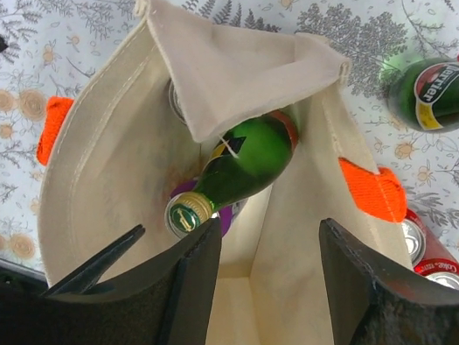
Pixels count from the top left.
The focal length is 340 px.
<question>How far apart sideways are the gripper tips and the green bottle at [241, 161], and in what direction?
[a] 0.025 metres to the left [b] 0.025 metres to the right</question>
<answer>[a]</answer>
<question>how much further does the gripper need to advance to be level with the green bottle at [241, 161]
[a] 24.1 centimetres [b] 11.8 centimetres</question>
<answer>[b]</answer>
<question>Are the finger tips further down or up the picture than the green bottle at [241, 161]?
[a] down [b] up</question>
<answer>[a]</answer>
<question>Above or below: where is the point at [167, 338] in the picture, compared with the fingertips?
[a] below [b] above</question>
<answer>[a]</answer>
